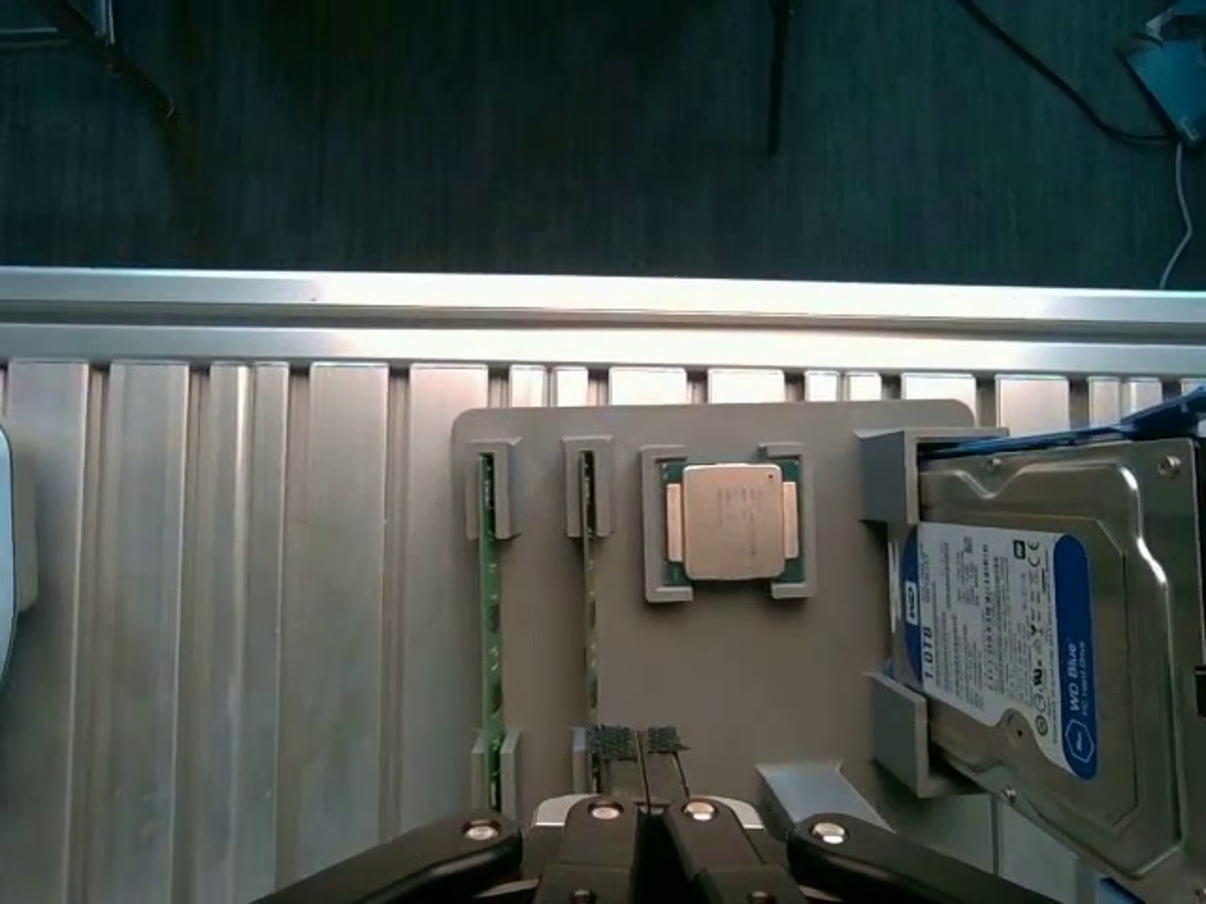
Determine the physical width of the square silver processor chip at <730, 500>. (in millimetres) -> ~37 millimetres.
